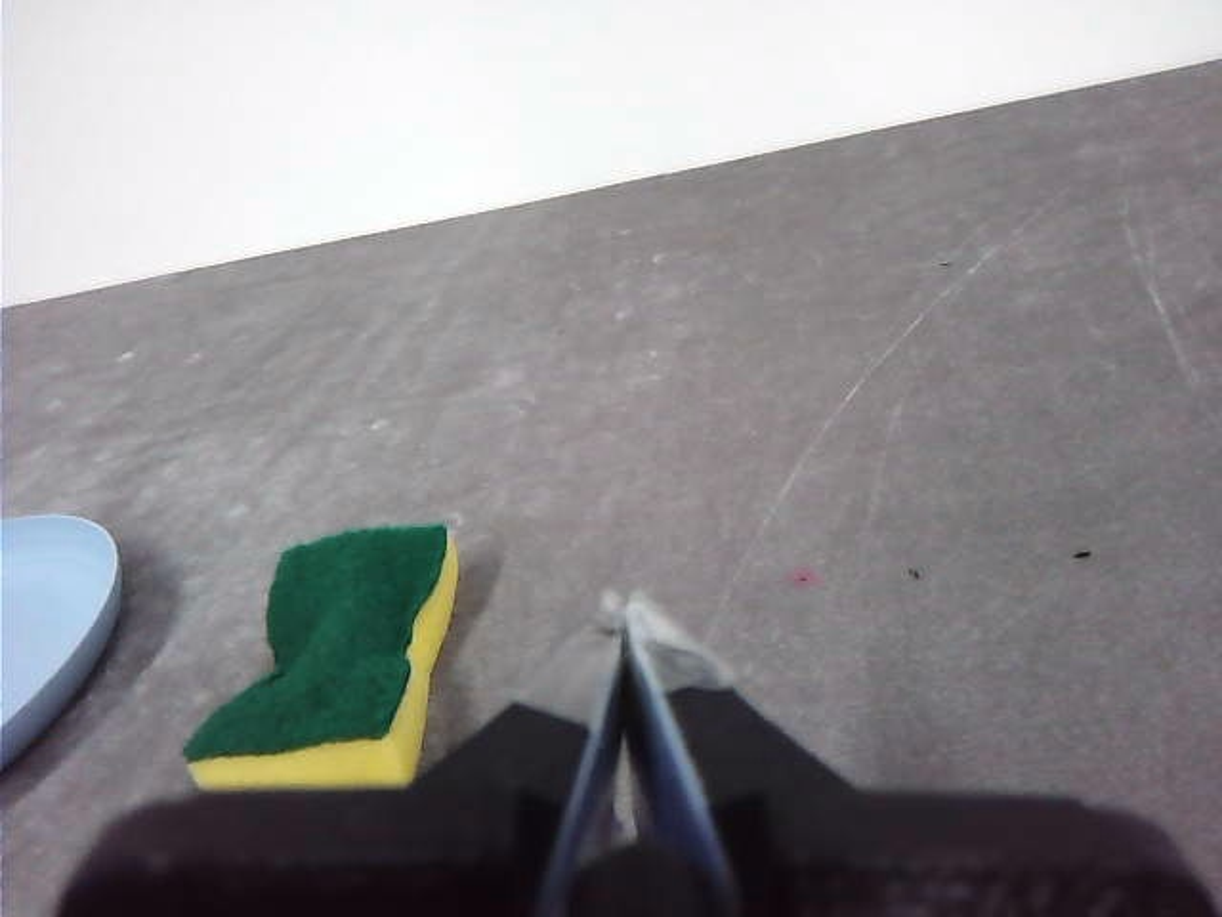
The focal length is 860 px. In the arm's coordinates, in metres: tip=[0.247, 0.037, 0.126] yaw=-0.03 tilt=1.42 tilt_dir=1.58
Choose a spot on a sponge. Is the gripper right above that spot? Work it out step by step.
Sponge: at (346, 656)
Going straight down, the gripper lands: below the image
Error right in the image ≈ -0.108 m
Error up in the image ≈ 0.105 m
Image right, in the arm's axes = (cos(yaw), sin(yaw)) = (cos(-0.03), sin(-0.03)) = (1.000, -0.030)
Image up, in the arm's axes = (-sin(yaw), cos(yaw)) = (0.030, 1.000)
Move = error right × image right + error up × image up = -0.108 × (1.000, -0.030) + 0.105 × (0.030, 1.000) = (-0.105, 0.108) m
Goal = tip + move = (0.247, 0.037) + (-0.105, 0.108) = (0.142, 0.145) m
Length of the move = √((-0.105)² + 0.108²) = 0.151 m
Lined up (within 0.02 m)? 0.151 ≥ 0.02, so no
